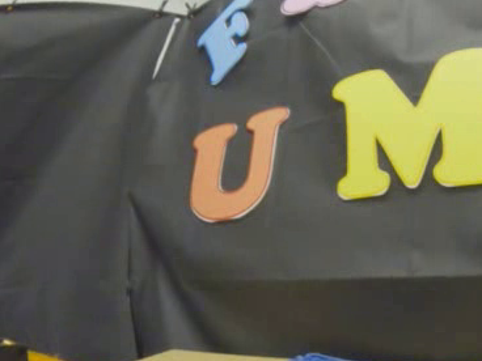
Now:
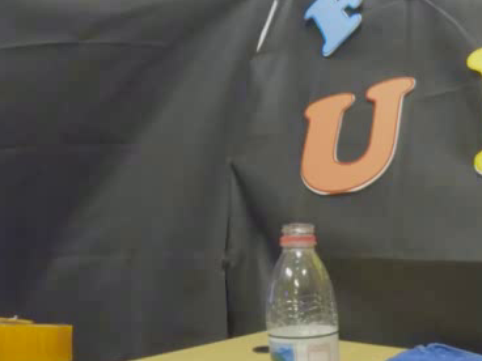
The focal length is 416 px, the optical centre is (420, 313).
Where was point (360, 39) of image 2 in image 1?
[244, 69]
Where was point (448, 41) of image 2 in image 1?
[319, 70]
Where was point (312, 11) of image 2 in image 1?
[204, 38]
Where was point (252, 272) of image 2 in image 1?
[153, 297]
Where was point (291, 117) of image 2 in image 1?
[182, 146]
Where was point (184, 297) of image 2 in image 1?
[95, 323]
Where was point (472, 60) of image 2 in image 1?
[336, 91]
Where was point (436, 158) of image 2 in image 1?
[306, 185]
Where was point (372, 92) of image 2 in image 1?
[252, 122]
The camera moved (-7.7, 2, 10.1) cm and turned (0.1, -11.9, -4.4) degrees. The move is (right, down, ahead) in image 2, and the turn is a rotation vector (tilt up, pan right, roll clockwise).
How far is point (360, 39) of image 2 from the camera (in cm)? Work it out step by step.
Same point in image 1: (244, 69)
Lens distortion: too large to triangulate
Estimated depth ≈ 86.1 cm
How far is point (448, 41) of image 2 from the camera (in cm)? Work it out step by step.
Same point in image 1: (319, 70)
Lens distortion: too large to triangulate
Estimated depth ≈ 71.6 cm
